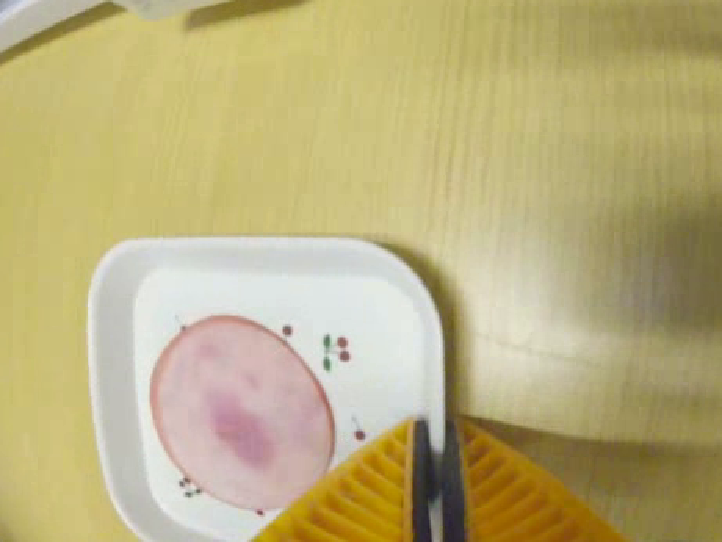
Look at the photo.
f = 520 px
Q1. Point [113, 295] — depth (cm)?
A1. about 19.4 cm

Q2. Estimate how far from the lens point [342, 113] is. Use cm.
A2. about 16.8 cm

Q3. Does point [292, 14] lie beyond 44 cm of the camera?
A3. no

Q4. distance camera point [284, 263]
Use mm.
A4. about 164 mm

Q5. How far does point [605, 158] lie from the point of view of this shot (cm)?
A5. about 13.0 cm

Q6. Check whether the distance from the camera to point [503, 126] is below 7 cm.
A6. no

